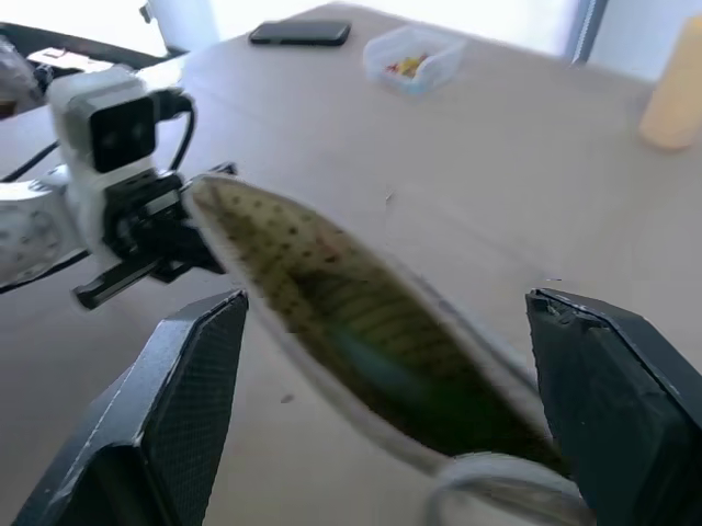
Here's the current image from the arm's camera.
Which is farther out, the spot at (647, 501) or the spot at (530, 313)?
The spot at (530, 313).
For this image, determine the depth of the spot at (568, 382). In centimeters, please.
About 8.1 cm.
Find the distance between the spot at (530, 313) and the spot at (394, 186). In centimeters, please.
About 35.2 cm.
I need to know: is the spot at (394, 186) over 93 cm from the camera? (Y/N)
N.
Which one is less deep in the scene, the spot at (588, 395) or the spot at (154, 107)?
The spot at (588, 395).
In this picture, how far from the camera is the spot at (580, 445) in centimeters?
About 7.6 cm.
